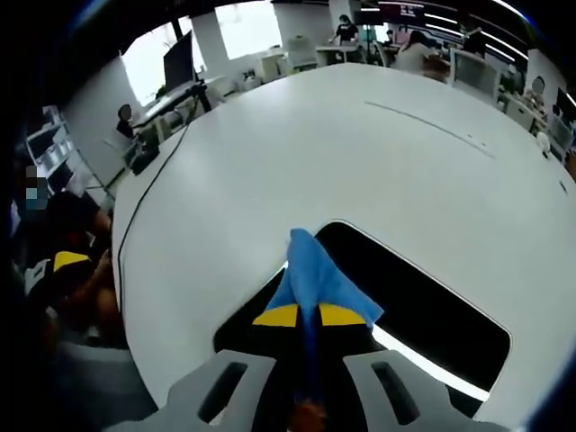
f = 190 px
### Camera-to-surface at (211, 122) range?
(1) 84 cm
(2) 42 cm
(2) 42 cm

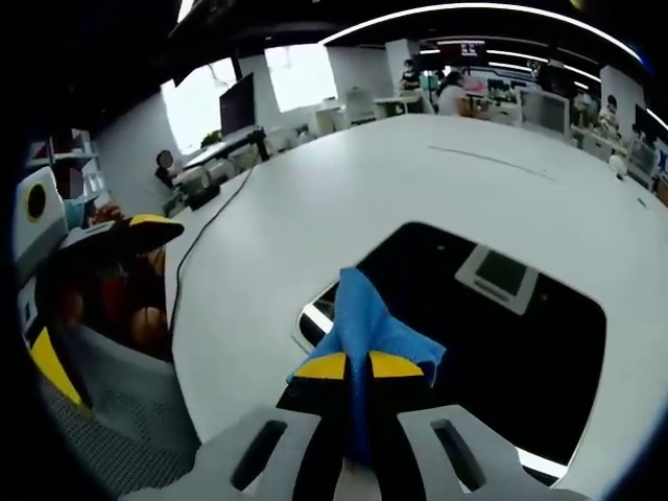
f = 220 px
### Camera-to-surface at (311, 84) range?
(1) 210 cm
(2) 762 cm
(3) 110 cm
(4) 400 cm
(4) 400 cm

